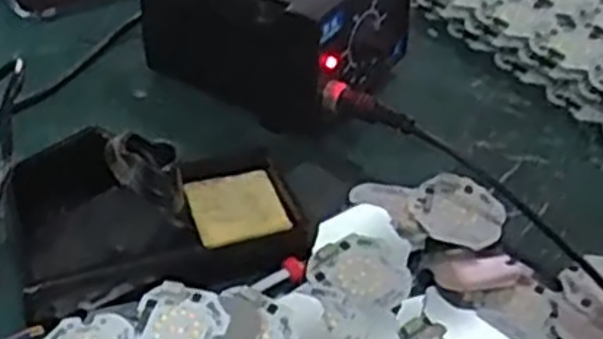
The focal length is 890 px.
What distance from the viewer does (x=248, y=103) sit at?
57.2 centimetres

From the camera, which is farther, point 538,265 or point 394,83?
point 394,83

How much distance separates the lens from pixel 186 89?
0.586 meters

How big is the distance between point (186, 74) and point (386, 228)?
0.180m

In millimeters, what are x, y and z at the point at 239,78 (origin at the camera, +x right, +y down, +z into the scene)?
(-39, -58, 561)

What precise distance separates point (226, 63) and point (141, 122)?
2.62 inches

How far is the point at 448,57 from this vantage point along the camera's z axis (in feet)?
2.107

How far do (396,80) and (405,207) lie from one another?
134 mm

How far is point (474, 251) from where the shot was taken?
49.7 cm

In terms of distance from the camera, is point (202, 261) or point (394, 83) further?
point (394, 83)

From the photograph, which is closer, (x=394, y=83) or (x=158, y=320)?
(x=158, y=320)

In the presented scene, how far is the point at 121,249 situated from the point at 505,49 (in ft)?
1.039

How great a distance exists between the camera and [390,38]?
0.581 m

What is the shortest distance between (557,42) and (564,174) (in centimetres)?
10.6

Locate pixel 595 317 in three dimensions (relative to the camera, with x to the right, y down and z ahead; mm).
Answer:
(149, 75, 468)

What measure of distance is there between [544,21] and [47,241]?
373 millimetres

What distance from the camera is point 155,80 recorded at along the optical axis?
1.946 feet

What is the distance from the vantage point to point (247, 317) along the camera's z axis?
43.9 cm

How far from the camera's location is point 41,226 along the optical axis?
0.475 m

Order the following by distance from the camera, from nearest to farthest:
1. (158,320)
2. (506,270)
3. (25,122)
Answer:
(158,320), (506,270), (25,122)

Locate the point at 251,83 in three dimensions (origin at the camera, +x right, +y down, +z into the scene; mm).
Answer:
(-32, -55, 559)

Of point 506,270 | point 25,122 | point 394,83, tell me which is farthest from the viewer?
point 394,83

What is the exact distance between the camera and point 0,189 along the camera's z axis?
0.435 metres
